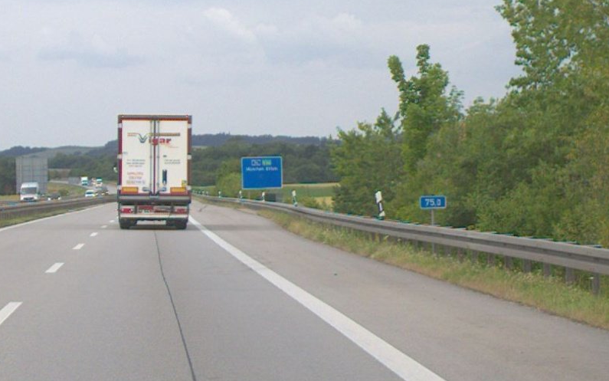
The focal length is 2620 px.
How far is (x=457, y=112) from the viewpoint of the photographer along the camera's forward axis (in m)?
75.1

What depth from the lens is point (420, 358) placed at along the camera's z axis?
2231 cm

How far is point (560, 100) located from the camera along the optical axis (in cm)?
5001

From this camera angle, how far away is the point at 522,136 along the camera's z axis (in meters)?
60.6

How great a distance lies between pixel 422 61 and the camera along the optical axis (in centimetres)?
7553

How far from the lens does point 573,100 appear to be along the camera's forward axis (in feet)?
163
